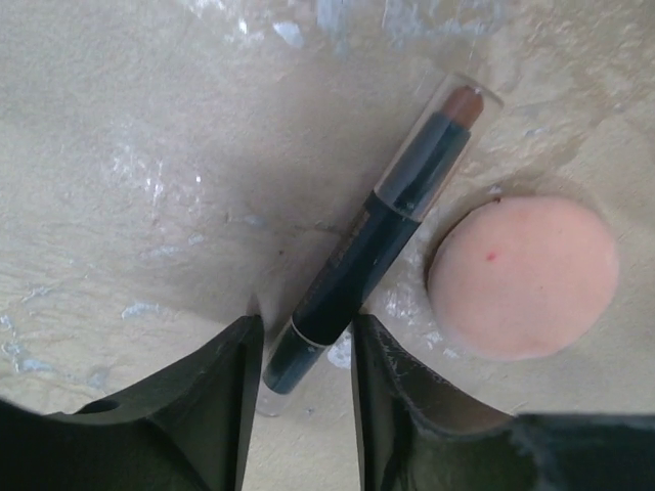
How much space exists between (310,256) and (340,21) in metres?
0.067

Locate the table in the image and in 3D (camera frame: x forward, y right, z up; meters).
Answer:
(47, 153), at (0.123, -0.078, 0.026)

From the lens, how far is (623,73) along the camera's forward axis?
117 millimetres

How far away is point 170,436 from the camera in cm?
6.6

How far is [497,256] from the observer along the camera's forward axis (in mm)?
129

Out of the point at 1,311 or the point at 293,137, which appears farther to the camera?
the point at 1,311

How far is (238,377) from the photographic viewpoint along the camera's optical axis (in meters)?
0.108

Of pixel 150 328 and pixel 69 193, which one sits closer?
pixel 69 193

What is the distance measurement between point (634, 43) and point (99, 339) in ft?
0.606

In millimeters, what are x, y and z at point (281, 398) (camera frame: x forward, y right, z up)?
(166, -17, -58)

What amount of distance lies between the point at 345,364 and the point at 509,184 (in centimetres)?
8.3

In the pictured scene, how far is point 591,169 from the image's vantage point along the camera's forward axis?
0.129 meters

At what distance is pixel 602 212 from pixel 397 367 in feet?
0.290

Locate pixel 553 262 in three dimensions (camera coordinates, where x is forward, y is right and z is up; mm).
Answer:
(130, 67, -5)

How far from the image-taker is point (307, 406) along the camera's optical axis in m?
0.168

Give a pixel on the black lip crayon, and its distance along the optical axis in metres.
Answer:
[385,219], 0.125 metres

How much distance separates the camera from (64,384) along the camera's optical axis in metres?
0.160

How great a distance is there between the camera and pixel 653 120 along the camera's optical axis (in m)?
0.123
